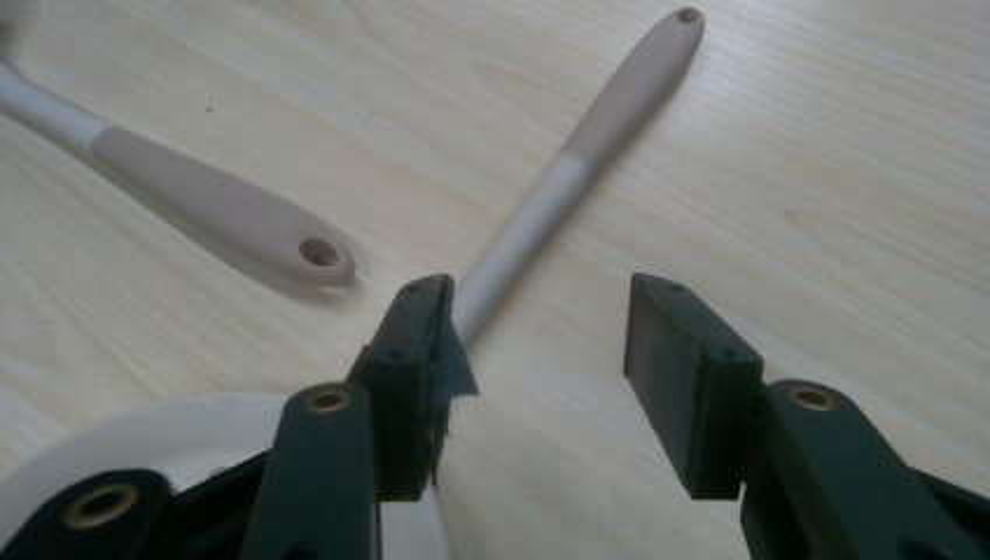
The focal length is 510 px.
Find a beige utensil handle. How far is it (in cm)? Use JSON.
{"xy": [239, 213], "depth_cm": 17.0}
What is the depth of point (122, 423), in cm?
12.6
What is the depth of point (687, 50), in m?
0.22
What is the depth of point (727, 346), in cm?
7.3
